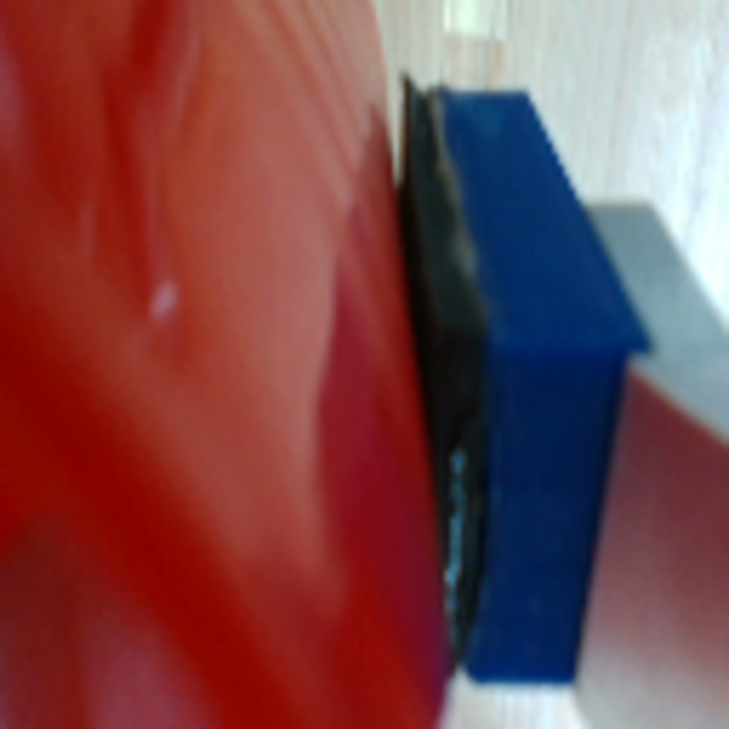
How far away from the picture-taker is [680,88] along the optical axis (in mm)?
362

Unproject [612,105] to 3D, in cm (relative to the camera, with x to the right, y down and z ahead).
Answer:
(12.9, -10.1, 37.0)

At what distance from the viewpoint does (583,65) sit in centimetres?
36.8

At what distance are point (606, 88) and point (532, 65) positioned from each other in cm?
3.9

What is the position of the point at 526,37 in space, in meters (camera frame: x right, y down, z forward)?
(0.084, -0.128, 0.371)

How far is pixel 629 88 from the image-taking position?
1.204 ft

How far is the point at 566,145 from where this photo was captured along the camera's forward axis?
380 millimetres

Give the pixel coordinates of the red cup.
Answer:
(202,373)

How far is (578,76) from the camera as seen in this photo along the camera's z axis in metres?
0.370

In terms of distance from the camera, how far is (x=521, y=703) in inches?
18.30

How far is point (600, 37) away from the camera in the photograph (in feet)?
1.192

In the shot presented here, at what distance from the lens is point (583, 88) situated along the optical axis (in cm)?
37.1
